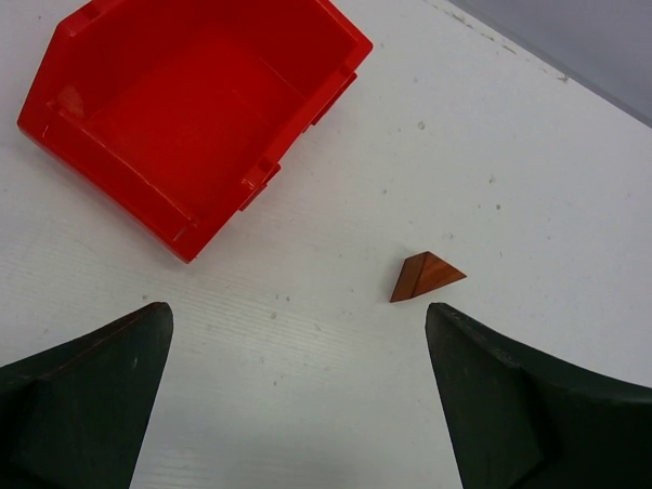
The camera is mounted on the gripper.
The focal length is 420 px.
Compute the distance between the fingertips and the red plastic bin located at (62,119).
approx. 17.8cm

